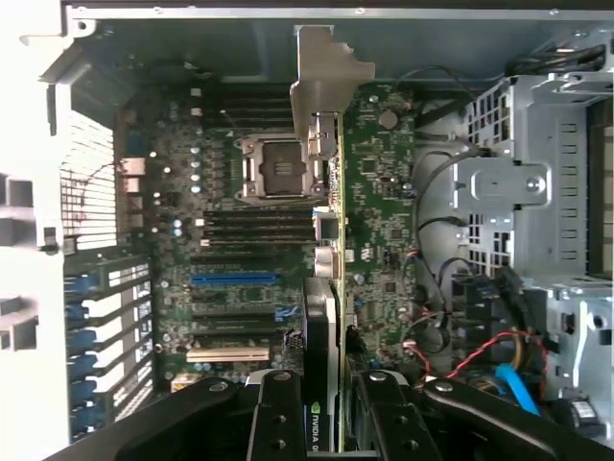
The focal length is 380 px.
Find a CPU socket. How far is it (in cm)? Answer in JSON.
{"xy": [280, 175], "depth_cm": 40.3}
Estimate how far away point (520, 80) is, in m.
0.332
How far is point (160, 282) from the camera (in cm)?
40.5
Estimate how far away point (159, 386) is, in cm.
40.7
